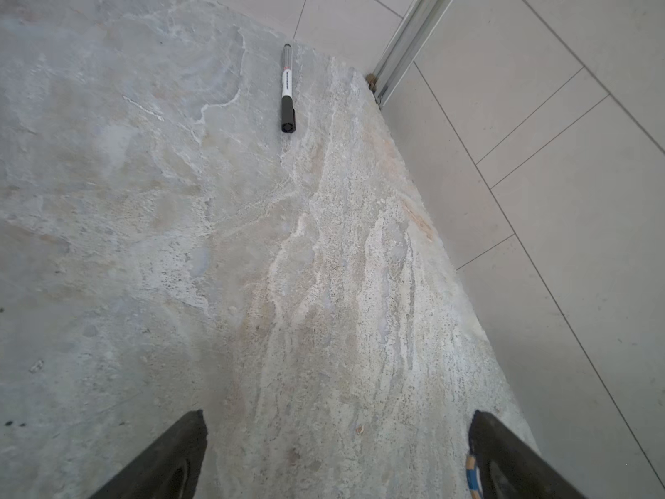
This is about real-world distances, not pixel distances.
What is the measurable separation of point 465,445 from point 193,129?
0.300m

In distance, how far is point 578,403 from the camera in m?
0.252

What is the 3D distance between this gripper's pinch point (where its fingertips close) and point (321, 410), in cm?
7.5

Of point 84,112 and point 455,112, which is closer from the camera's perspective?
point 84,112

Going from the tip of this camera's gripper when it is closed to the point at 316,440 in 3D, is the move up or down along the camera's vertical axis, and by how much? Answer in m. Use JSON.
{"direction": "down", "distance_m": 0.045}

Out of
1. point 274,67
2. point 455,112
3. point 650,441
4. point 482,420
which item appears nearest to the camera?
point 482,420

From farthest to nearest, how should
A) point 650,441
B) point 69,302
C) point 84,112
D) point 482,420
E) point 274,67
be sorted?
point 274,67 > point 650,441 > point 84,112 > point 69,302 > point 482,420

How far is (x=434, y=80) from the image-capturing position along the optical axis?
1.276 ft

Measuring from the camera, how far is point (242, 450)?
13.4 cm

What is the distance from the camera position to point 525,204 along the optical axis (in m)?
0.293

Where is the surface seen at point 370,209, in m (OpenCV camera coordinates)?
(0.038, -0.037, 0.280)

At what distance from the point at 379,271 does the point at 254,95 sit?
0.668ft

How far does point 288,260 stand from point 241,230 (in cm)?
3.8

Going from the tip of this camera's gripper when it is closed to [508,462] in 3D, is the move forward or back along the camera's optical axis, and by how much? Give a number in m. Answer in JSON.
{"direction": "back", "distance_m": 0.022}

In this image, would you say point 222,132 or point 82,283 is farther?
point 222,132

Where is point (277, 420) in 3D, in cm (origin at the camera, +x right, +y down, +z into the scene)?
(-2.9, 8.5, 14.7)

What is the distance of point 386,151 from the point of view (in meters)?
0.360

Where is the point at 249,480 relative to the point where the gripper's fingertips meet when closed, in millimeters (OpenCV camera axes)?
(-43, 48, 36)

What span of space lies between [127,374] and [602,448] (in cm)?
37.0

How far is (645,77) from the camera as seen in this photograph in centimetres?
22.2

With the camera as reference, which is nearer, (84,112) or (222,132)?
(84,112)

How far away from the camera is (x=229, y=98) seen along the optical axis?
0.263 meters

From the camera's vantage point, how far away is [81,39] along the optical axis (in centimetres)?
21.8

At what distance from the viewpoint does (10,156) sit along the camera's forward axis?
0.509ft

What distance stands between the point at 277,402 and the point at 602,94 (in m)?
0.352

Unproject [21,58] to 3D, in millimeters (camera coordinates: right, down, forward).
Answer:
(-197, -113, 187)

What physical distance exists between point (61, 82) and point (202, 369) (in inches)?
7.88
